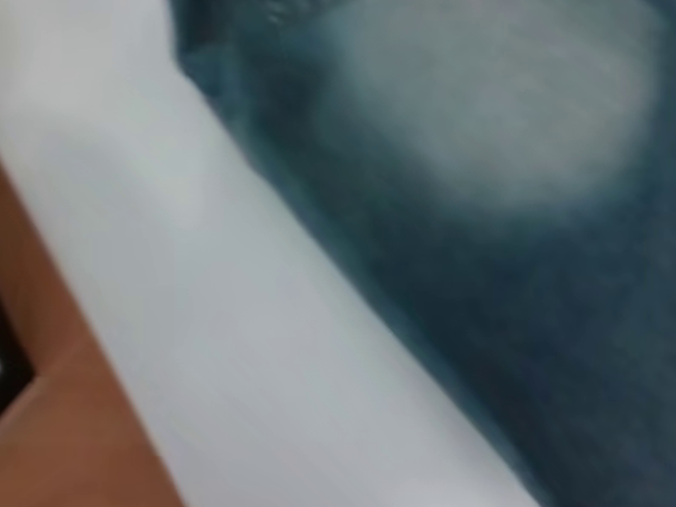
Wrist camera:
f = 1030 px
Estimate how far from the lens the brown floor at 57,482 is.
The brown floor at 57,482 appears at a camera distance of 150.8 cm.

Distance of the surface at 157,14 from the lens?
The distance between the camera and the surface at 157,14 comes out to 45.4 cm.

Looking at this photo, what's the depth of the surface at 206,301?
The surface at 206,301 sits 37.0 cm from the camera.

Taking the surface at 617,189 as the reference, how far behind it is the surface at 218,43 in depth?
The offset in depth of the surface at 218,43 relative to the surface at 617,189 is 11.0 cm.

